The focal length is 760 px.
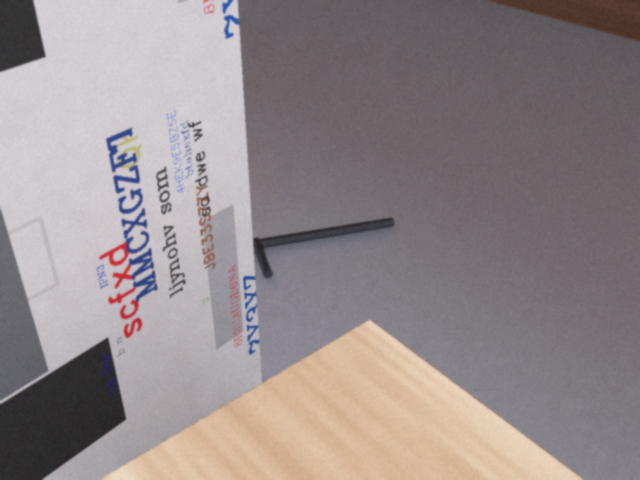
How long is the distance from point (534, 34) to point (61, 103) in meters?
0.35

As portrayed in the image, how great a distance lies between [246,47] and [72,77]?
29.6 centimetres

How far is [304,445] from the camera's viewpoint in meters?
0.12

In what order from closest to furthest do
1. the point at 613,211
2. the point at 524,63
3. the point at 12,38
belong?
the point at 12,38, the point at 613,211, the point at 524,63

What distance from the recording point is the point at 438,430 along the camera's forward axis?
0.12 m

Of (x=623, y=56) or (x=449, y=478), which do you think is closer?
(x=449, y=478)

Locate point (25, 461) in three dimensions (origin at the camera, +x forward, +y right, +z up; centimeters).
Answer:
(13.7, -5.3, -4.0)

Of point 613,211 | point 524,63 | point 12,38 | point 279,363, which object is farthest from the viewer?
point 524,63

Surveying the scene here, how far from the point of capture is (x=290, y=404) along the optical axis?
0.13 meters

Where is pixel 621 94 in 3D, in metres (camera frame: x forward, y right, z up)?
(0.353, 0.140, 0.067)

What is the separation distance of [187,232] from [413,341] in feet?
0.31

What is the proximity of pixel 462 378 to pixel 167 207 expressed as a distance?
0.344 feet

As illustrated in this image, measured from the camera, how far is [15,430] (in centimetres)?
13.3

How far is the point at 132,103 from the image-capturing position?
4.88 inches

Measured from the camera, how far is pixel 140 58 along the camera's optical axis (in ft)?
0.40

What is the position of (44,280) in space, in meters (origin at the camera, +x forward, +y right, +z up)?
(0.124, -0.045, -0.007)

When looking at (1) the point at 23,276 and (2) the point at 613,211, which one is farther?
(2) the point at 613,211

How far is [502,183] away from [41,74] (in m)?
0.21

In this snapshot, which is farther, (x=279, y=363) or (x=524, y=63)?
(x=524, y=63)

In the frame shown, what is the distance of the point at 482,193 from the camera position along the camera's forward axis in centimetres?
28.3

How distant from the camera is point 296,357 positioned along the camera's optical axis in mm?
214

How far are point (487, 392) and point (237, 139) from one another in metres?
0.10

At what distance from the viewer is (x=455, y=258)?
9.89 inches
